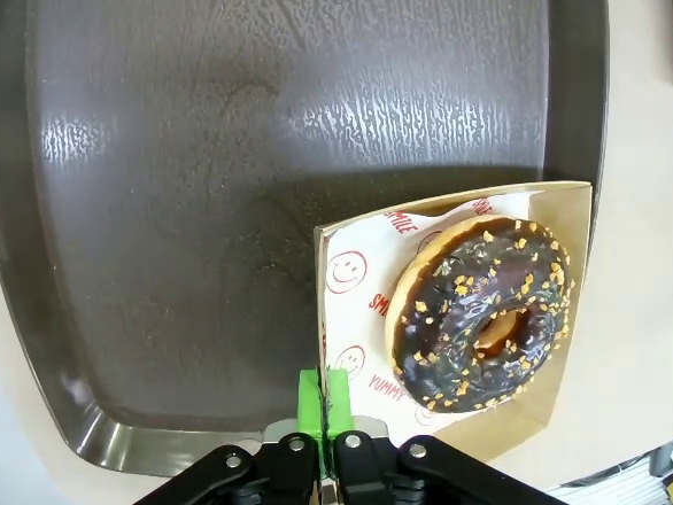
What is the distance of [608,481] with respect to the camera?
55.0cm

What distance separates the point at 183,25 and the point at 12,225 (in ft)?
0.398

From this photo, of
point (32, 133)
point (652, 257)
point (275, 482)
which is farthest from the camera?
point (652, 257)

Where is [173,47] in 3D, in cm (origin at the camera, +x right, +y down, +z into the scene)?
(-6.9, -8.8, 15.5)

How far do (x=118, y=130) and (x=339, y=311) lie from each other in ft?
0.408

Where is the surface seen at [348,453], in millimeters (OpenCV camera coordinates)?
(3, 48, 92)

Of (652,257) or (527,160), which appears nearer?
(527,160)

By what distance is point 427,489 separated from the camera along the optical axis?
86 millimetres

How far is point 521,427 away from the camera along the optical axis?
8.17 inches

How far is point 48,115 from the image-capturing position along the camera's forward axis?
0.504ft

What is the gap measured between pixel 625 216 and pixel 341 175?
173 mm

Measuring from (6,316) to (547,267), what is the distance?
287 mm

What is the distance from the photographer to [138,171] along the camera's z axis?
17.1 cm

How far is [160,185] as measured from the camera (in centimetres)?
17.4

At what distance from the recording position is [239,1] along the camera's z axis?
15.2 cm

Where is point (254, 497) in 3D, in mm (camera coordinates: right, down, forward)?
(-20, 58, 86)

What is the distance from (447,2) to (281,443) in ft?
0.604

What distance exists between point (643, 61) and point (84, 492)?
48.1 cm

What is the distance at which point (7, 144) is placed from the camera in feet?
0.476

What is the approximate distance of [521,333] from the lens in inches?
6.96

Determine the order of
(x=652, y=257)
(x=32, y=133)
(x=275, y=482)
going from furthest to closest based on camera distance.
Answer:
(x=652, y=257), (x=32, y=133), (x=275, y=482)

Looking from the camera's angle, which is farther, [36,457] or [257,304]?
[36,457]

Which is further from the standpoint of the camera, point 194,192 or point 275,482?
point 194,192
